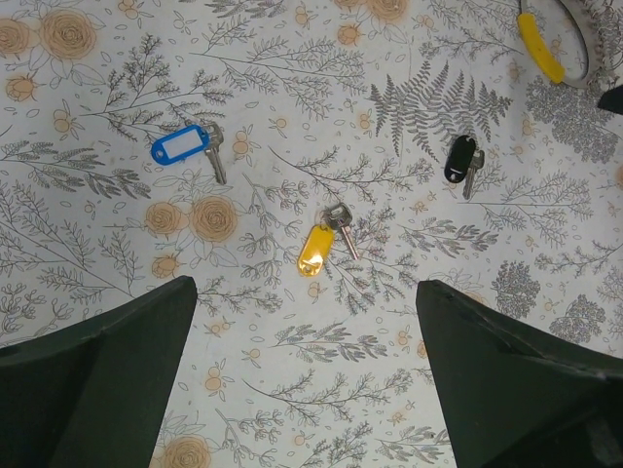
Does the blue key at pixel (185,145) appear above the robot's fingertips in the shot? yes
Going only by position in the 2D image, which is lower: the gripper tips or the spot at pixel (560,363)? the spot at pixel (560,363)
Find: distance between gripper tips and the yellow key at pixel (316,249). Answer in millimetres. 188
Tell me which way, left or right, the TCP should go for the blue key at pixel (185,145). left
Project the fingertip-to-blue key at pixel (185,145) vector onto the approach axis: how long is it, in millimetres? 177
